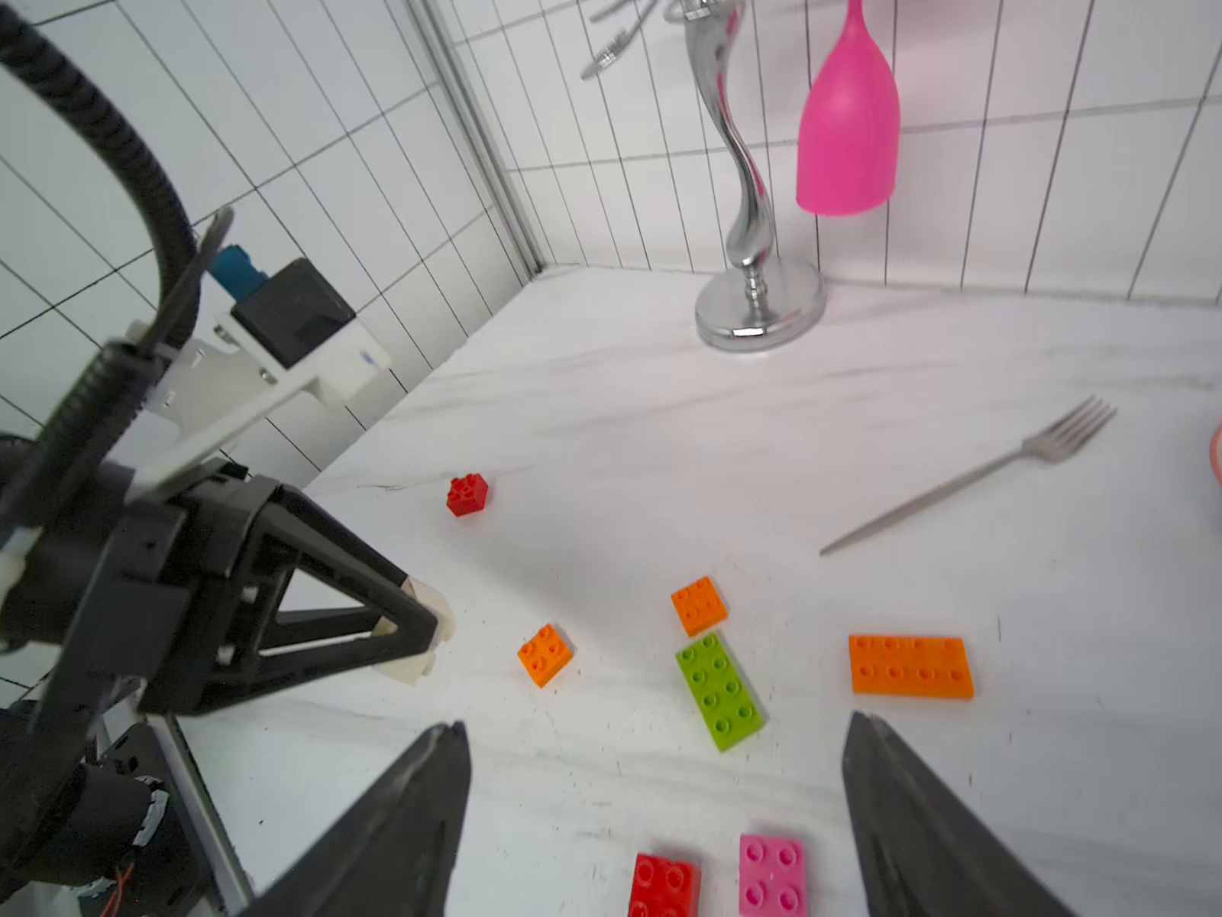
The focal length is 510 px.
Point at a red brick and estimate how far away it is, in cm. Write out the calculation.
Location: (664, 886)
Endpoints: (633, 885), (699, 891)
Span in pixels = √((699 − 633)² + (891 − 885)²) = 66 px
Physical span ≈ 3.5 cm
Depth = focal length × physical span / span in pixels = 510 × 3.5 / 66 = 27.0 cm
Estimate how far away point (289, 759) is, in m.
0.392
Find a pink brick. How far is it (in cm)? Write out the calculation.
Location: (771, 876)
Endpoints: (739, 875), (806, 875)
Span in pixels = 806 − 739 = 67 px
Physical span ≈ 3.3 cm
Depth = focal length × physical span / span in pixels = 510 × 3.3 / 67 = 25.1 cm
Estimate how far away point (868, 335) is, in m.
0.526
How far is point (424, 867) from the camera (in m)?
0.080
